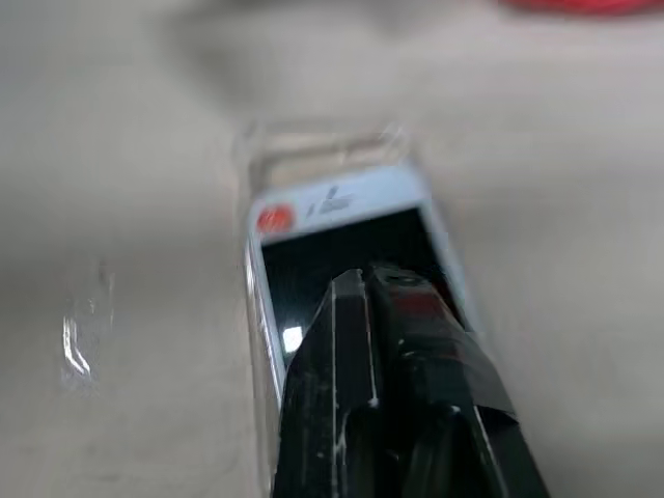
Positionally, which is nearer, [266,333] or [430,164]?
[266,333]

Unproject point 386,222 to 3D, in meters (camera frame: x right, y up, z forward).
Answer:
(0.019, 0.008, 0.131)

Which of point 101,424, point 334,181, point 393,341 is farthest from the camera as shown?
point 334,181

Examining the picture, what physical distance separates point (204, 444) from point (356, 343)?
0.069 m

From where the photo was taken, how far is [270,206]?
0.440 ft

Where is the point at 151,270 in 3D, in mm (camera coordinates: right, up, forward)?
(-54, -7, 128)

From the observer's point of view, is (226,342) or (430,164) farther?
(430,164)

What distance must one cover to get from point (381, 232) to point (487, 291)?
0.121 ft

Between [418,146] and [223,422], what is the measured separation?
110 mm

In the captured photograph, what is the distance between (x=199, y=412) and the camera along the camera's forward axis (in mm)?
111

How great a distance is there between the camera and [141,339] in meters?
0.119

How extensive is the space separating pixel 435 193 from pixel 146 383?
0.352 ft

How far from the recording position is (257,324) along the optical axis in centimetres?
12.1

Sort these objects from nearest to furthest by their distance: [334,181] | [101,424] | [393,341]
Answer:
[393,341] → [101,424] → [334,181]

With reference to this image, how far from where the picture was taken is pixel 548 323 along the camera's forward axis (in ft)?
0.398

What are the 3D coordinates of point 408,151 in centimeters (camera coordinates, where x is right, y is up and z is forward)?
(2.9, 3.5, 14.7)

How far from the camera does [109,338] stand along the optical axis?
119 mm

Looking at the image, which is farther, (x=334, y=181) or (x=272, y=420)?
(x=334, y=181)

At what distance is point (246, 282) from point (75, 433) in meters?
0.060

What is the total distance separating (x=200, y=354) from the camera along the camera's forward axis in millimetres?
117

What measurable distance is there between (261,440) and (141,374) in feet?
0.127

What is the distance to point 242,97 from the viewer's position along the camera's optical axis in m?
0.154

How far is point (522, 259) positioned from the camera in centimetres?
12.9
